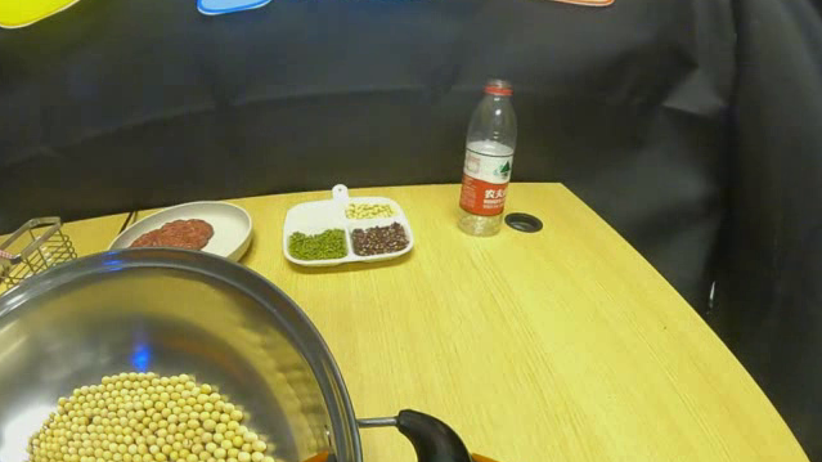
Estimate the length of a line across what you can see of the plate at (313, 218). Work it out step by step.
True size ≈ 16.8 cm
Edges: (282, 230), (406, 218)
Size in pixels = sqrt((406 - 282)^2 + (230 - 218)^2) = 125 px
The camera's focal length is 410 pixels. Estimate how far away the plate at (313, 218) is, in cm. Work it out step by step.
Depth = focal length * true size / size in pixels = 410 * 16.8 / 125 = 55.1 cm
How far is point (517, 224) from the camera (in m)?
0.581
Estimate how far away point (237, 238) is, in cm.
51.8
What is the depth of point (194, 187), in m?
0.620
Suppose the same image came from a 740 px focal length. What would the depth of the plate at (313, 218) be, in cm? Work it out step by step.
Depth = focal length * true size / size in pixels = 740 * 16.8 / 125 = 99.5 cm
